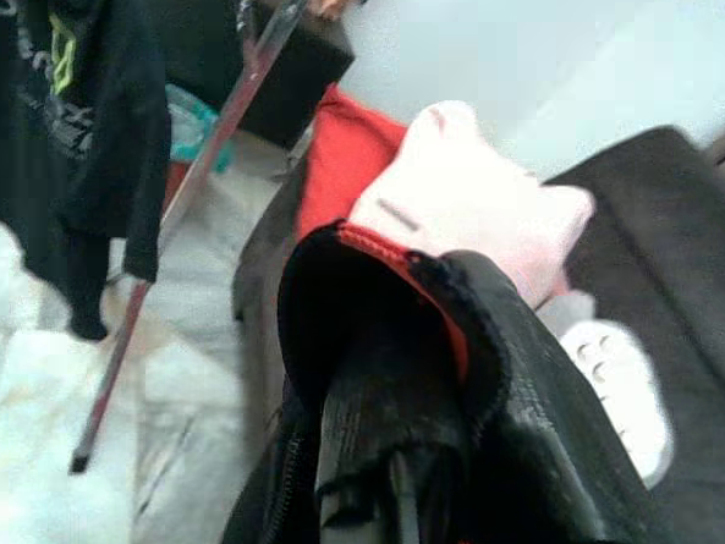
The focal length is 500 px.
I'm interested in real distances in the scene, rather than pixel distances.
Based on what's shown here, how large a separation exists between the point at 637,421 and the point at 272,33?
710 millimetres

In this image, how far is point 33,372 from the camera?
896 mm

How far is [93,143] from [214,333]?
705mm

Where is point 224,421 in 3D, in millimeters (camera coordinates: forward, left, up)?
(1052, 294, -316)

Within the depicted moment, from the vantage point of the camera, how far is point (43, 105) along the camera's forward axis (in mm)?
557

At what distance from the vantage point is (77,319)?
0.76 m

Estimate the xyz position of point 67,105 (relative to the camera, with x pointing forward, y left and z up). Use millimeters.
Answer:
(522, 313, 176)

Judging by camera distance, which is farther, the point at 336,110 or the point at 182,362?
the point at 182,362

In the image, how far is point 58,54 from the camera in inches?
19.64

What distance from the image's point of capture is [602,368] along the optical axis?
0.76 meters

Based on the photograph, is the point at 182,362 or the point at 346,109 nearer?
the point at 346,109

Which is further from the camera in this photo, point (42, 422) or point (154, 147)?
point (42, 422)

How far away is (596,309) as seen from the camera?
988 mm

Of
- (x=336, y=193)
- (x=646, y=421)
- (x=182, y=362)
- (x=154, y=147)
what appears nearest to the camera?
(x=154, y=147)

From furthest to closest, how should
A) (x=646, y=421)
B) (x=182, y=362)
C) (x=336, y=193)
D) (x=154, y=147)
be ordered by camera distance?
(x=182, y=362), (x=336, y=193), (x=646, y=421), (x=154, y=147)

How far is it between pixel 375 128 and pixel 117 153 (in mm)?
476

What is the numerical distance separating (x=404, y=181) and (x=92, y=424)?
2.156 ft

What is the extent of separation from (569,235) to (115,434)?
906 mm

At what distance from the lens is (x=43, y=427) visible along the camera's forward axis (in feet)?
2.81

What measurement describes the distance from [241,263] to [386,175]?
551 mm

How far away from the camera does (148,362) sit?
1029mm

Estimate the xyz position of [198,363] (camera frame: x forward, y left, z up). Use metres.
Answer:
(1.097, 0.363, -0.203)

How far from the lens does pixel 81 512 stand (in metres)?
0.81
